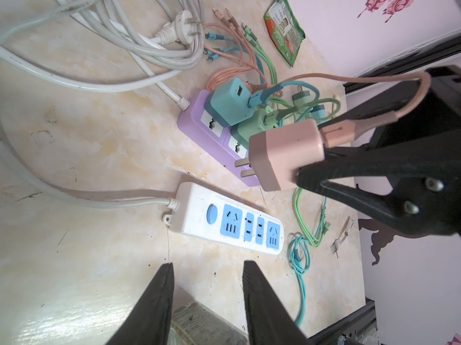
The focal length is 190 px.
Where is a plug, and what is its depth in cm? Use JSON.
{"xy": [287, 147], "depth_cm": 12.3}
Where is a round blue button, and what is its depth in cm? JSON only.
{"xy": [212, 210], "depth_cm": 21.7}
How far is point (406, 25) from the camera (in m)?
0.59
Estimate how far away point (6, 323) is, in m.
0.13
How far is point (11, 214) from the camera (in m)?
0.14
